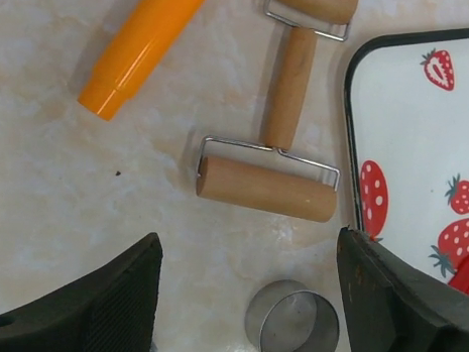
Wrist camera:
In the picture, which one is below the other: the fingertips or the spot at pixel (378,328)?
The spot at pixel (378,328)

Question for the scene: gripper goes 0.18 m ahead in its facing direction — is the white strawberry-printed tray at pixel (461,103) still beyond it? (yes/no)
Yes

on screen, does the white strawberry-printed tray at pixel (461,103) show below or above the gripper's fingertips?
Above

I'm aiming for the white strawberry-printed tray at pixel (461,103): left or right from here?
Right

